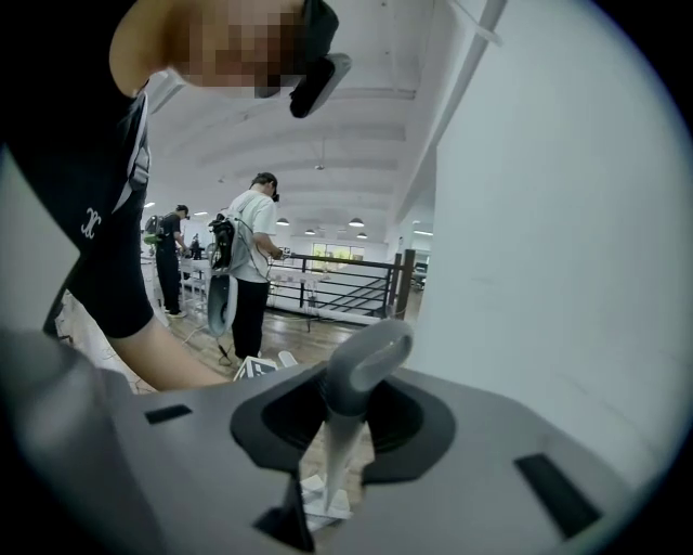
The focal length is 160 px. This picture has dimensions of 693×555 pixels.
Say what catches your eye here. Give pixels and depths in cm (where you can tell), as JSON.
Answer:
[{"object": "railing", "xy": [347, 283], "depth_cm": 265.3}, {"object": "grip", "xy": [363, 374]}]

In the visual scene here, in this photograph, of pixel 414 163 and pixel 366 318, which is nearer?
pixel 414 163

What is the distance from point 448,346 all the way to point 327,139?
381.5 centimetres

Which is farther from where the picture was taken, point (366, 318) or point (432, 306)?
point (366, 318)

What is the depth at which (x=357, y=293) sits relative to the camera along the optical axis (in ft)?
8.791

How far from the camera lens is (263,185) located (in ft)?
3.736

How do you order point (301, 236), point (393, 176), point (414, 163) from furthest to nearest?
point (301, 236) > point (393, 176) > point (414, 163)

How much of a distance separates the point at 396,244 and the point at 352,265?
7.881ft

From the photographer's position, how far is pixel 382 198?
4662 millimetres

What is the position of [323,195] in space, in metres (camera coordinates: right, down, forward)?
(-0.777, -2.531, 4.673)

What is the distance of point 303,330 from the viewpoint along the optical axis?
2.197 metres

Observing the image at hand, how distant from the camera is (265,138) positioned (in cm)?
252.7

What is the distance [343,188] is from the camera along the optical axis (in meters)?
4.483

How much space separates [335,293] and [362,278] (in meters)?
0.513

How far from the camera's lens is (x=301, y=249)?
5.071m

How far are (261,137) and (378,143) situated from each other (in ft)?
7.869

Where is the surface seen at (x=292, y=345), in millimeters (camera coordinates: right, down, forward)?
(-661, 796, 1810)

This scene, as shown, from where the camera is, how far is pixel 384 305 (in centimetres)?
256.1
